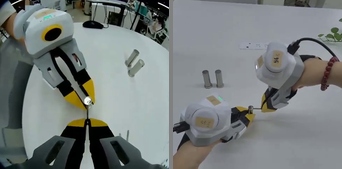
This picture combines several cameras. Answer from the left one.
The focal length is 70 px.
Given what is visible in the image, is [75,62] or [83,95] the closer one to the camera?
[75,62]

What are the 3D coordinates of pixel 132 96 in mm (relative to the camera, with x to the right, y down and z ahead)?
(135, 32, 176)

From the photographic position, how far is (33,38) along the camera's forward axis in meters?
0.06

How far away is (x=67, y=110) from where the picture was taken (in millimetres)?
168

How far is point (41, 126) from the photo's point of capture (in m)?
0.15

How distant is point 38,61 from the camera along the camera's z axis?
10.2 cm

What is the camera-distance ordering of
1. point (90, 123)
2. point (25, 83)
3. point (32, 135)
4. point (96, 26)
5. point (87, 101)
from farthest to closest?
point (96, 26) → point (25, 83) → point (32, 135) → point (87, 101) → point (90, 123)

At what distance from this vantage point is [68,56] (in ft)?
0.39

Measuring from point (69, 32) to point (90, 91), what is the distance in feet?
0.34

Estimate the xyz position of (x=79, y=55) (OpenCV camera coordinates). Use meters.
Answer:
(-0.008, -0.051, 0.125)

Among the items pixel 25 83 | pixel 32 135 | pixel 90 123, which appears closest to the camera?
pixel 90 123

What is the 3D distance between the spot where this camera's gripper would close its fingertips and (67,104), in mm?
70

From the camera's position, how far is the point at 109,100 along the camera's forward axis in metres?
0.17

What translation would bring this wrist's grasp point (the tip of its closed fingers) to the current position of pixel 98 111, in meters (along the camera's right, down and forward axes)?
(0.026, -0.001, 0.042)

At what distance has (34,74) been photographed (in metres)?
0.21

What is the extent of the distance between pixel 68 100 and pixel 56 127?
9.3 cm

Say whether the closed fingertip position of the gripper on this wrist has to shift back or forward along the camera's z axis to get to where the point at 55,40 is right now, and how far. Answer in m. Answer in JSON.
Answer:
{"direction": "back", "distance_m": 0.040}

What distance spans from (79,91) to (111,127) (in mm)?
120

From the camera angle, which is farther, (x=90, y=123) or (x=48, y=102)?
(x=48, y=102)

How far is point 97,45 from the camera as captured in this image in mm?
250

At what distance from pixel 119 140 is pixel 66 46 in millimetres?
148

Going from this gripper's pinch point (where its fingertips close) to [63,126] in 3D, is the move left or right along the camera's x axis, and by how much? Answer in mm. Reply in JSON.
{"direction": "left", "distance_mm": 56}

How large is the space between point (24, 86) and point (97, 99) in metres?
0.26

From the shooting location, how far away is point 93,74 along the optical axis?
7.98 inches

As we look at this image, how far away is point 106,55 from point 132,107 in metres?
0.18

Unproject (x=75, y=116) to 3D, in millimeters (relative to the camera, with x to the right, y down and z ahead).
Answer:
(-21, 75, 162)

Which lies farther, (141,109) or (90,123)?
(141,109)
